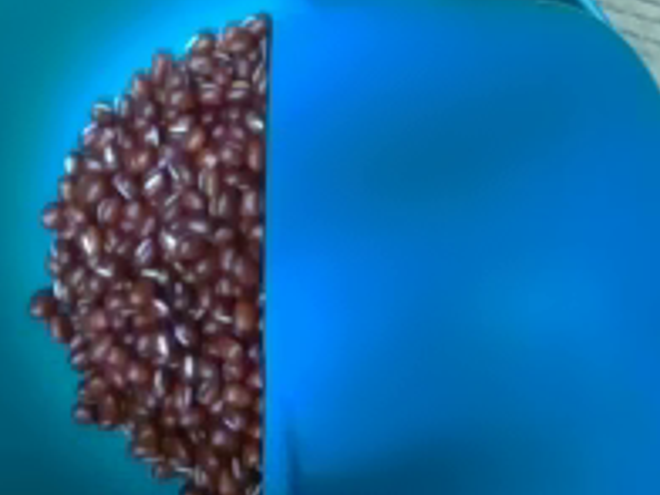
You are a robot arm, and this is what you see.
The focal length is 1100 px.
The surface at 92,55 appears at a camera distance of 261mm.
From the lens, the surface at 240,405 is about 255mm away.
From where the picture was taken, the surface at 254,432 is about 257mm away.
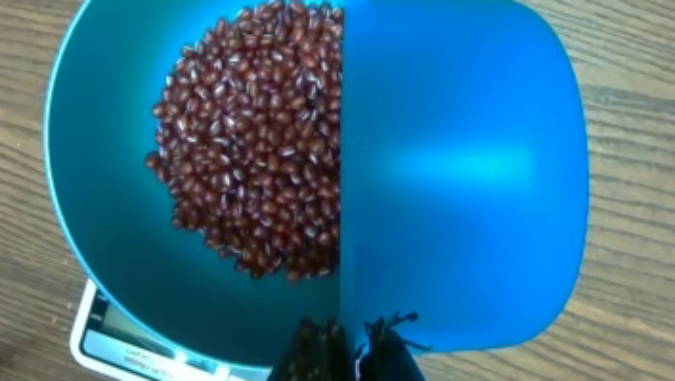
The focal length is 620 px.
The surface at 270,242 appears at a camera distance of 270mm.
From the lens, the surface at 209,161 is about 265mm away.
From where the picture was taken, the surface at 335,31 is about 264mm away.
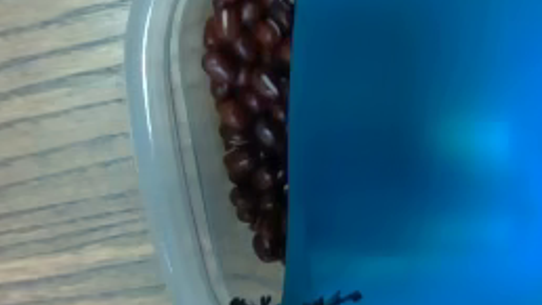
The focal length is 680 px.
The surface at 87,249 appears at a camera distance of 209mm.
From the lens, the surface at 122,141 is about 201mm away.
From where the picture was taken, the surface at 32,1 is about 191mm away.
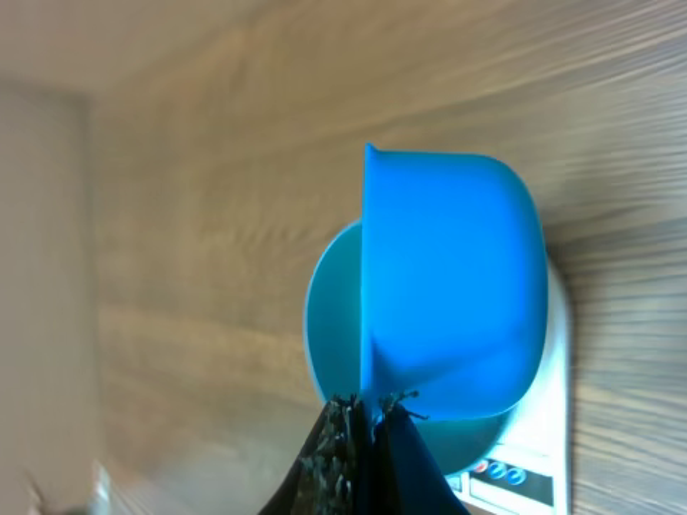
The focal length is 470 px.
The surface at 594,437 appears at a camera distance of 304mm.
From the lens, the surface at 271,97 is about 523mm away.
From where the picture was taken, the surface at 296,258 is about 503mm away.
